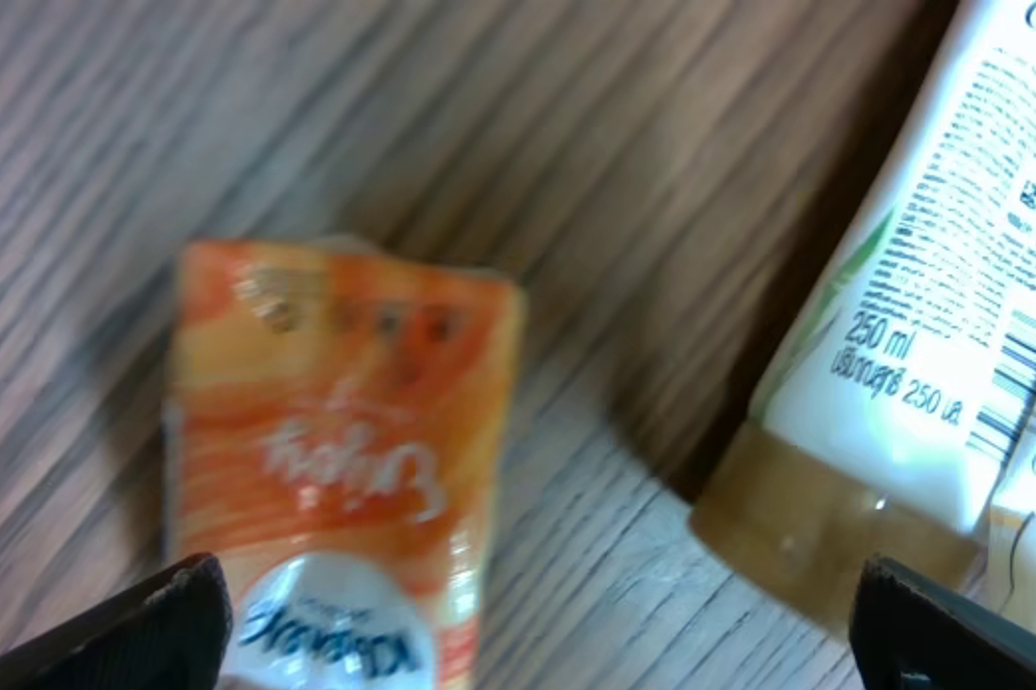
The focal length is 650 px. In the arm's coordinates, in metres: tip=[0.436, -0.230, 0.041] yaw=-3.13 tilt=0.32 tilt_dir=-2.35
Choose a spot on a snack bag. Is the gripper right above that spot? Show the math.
Snack bag: pixel (346, 348)
Spot straight below the gripper: (490, 476)
Gap right in the image ≈ -0.026 m
Gap up in the image ≈ 0.032 m
Image right, in the arm's axes = (cos(yaw), sin(yaw)) = (cos(-3.13), sin(-3.13)) = (-1.000, -0.012)
Image up, in the arm's axes = (-sin(yaw), cos(yaw)) = (0.012, -1.000)
Move = gap right × image right + gap up × image up = -0.026 × (-1.000, -0.012) + 0.032 × (0.012, -1.000) = (0.026, -0.032) m
Goal = tip + move = (0.436, -0.230) + (0.026, -0.032) = (0.462, -0.262) m
Length of the move = √(0.026² + (-0.032)²) = 0.041 m
Lined up (within 0.02 m)? 0.041 ≥ 0.02, so no
